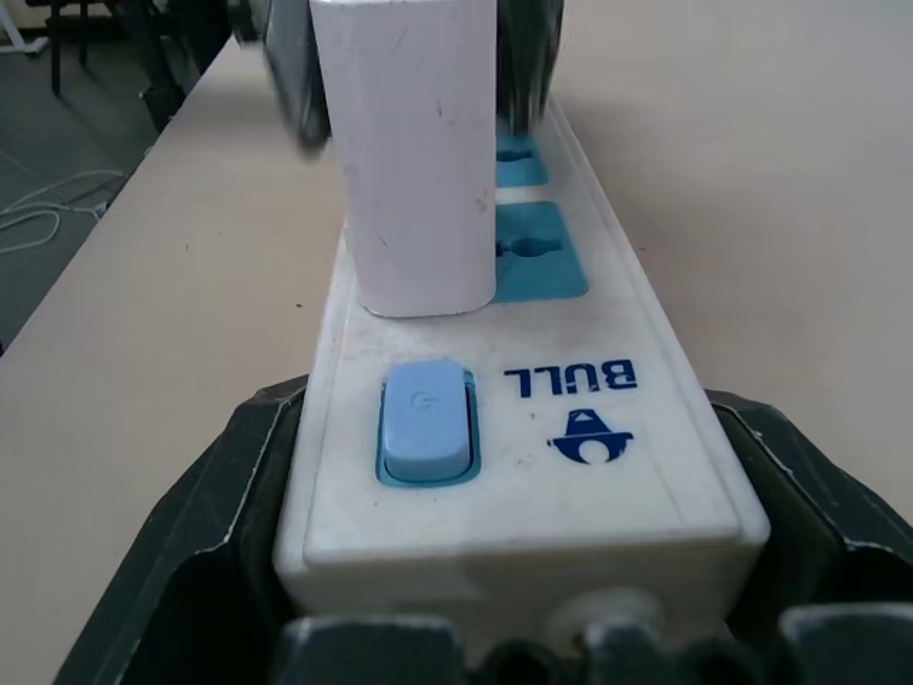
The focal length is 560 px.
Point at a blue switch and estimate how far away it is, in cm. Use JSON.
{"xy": [425, 445], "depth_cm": 6.7}
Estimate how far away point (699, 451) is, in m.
0.068
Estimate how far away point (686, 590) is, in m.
0.065
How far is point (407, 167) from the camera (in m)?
0.075
